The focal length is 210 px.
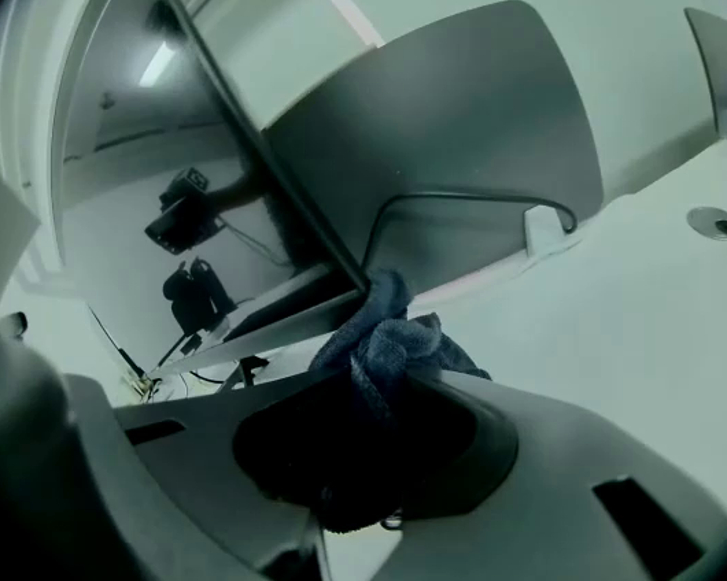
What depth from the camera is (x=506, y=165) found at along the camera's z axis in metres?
0.15

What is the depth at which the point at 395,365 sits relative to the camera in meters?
0.09

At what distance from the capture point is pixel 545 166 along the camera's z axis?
0.445ft

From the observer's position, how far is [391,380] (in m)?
0.09

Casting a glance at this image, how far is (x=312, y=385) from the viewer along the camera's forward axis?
74 millimetres

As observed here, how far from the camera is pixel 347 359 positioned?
106mm

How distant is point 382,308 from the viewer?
111 mm

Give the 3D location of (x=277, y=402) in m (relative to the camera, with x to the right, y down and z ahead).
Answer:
(-0.027, 0.035, 0.060)

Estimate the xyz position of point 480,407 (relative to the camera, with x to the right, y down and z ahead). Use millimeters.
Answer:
(36, 38, 56)

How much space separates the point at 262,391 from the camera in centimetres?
6.7

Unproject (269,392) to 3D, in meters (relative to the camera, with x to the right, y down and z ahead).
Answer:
(-0.032, 0.035, 0.066)

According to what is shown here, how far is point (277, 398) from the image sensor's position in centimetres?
6.2
